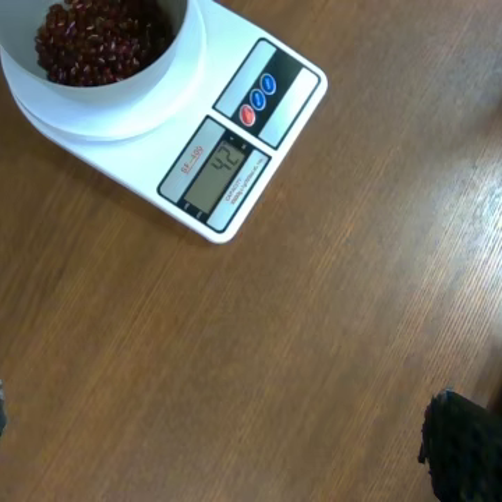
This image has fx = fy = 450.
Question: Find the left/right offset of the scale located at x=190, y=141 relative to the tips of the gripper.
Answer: 22 millimeters left

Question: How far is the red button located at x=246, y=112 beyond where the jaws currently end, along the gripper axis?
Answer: 269 millimeters

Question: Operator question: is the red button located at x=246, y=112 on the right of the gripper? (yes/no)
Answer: Yes

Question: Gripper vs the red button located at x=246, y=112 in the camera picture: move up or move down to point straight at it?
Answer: Up

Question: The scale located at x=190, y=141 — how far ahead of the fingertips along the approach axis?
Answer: 252 millimeters

